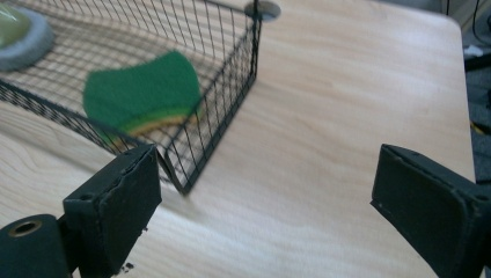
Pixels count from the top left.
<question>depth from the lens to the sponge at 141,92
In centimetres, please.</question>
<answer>Roughly 22.6 centimetres.</answer>
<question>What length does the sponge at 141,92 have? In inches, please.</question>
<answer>I make the sponge at 141,92 about 4.0 inches.</answer>
